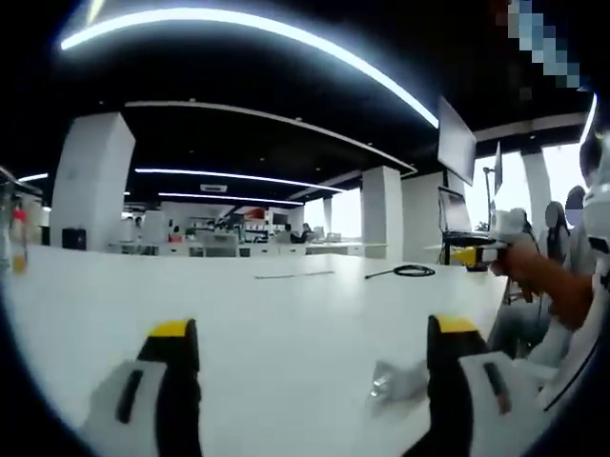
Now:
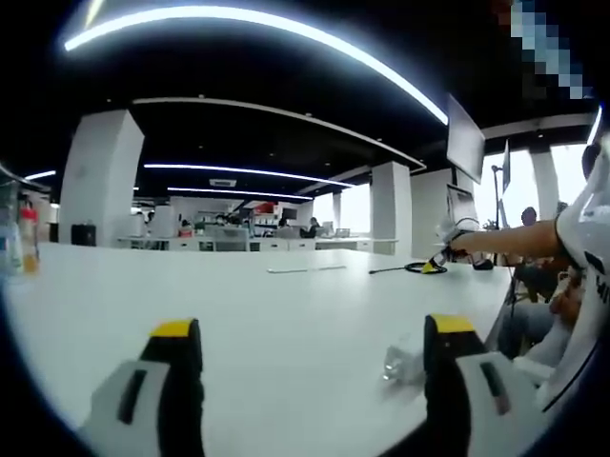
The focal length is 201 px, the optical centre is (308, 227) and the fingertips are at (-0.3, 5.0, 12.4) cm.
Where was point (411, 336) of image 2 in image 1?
[403, 347]
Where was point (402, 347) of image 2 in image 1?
[392, 360]
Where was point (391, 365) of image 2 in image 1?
[379, 380]
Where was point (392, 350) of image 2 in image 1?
[381, 365]
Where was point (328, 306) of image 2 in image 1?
[316, 313]
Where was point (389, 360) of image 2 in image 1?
[378, 375]
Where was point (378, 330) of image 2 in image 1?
[371, 338]
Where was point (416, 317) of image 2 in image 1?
[410, 323]
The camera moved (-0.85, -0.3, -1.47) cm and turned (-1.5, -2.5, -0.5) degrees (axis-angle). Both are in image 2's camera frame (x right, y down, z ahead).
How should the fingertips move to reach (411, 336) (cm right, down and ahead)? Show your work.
Match in image 1: (403, 347)
Lens distortion: too large to triangulate
Depth: about 15.3 cm
Right of the camera: about 9.8 cm
Down from the camera: about 10.3 cm
Offset = (right, down, depth) - fingertips = (9.8, 10.3, 15.3) - (-0.3, 5.0, 12.4) = (10.1, 5.3, 2.9) cm
If I closed now, would that point be between the fingertips? no
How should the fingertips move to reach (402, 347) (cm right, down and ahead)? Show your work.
Match in image 1: (392, 360)
Lens distortion: too large to triangulate
Depth: about 13.7 cm
Right of the camera: about 8.1 cm
Down from the camera: about 10.3 cm
Offset = (right, down, depth) - fingertips = (8.1, 10.3, 13.7) - (-0.3, 5.0, 12.4) = (8.4, 5.3, 1.3) cm
If I closed now, would that point be between the fingertips? no
